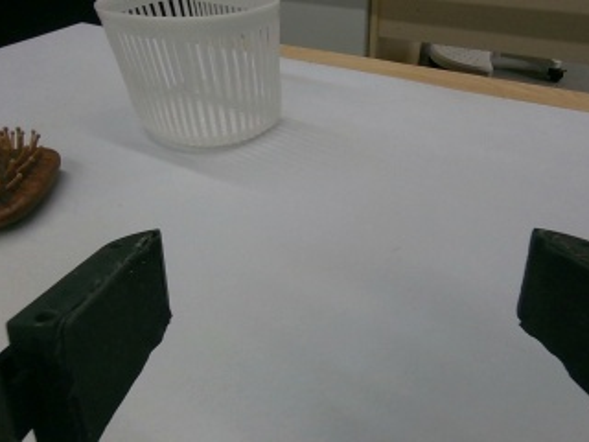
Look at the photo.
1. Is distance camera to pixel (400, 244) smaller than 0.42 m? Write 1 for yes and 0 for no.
1
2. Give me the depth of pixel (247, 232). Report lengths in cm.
about 23.4 cm
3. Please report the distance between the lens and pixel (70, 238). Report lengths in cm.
about 24.0 cm
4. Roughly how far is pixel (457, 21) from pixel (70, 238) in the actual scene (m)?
about 1.365 m
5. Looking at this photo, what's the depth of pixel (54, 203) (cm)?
about 26.8 cm
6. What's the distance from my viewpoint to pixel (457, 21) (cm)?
about 125.0 cm
